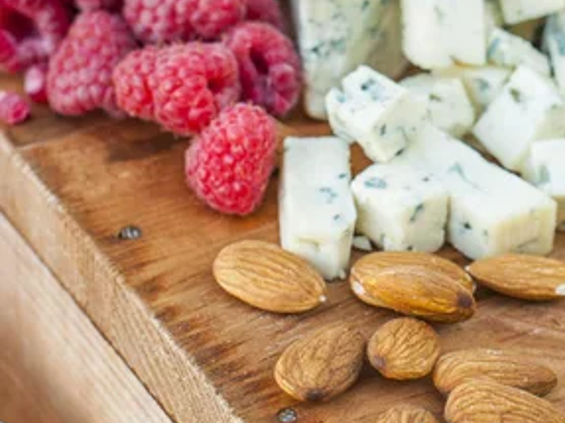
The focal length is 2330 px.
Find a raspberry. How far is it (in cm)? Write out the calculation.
Location: (182, 0)
Opposite edges: (126, 0), (245, 0)
Apparent size = 245 - 126 = 119 px
True size: about 2.6 cm
Depth = focal length * true size / apparent size = 2330 * 2.6 / 119 = 50.9 cm
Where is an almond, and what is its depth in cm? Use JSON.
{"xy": [504, 422], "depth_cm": 44.2}
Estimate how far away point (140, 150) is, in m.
0.515
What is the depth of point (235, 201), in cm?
49.3
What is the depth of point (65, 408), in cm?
51.4
